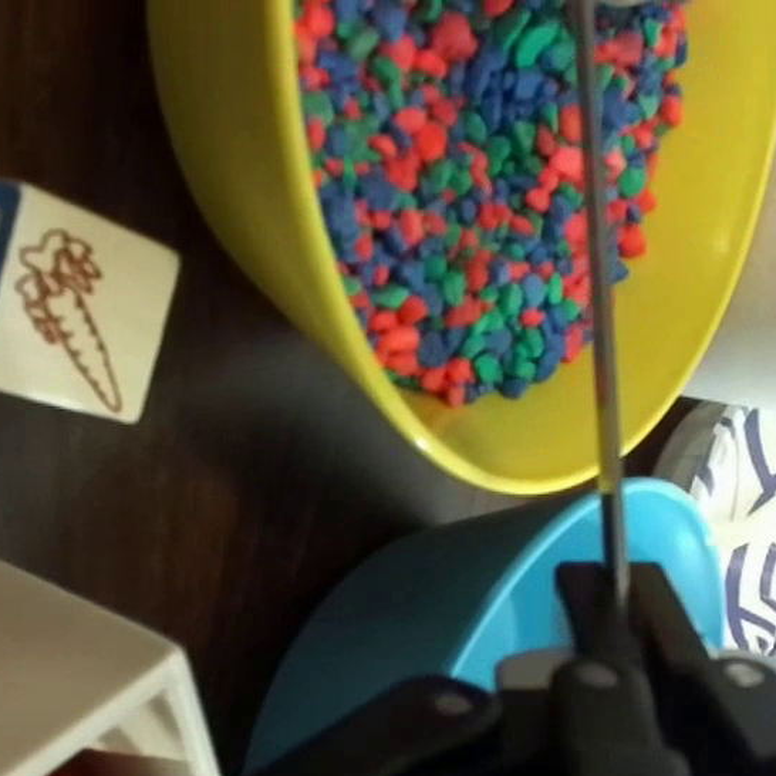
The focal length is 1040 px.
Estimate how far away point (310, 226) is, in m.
0.143
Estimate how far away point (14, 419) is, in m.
0.188
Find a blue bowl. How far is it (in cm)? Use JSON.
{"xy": [375, 611], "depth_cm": 23.4}
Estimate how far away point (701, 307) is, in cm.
25.9
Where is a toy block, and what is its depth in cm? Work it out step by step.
Pixel: (78, 307)
Endpoints: (7, 395), (58, 198)
Size in pixels = sqrt((58 - 7)^2 + (395 - 198)^2) = 203 px
Physical size ≈ 3.0 cm
Depth = focal length * physical size / size in pixels = 1040 * 3.0 / 203 = 15.4 cm
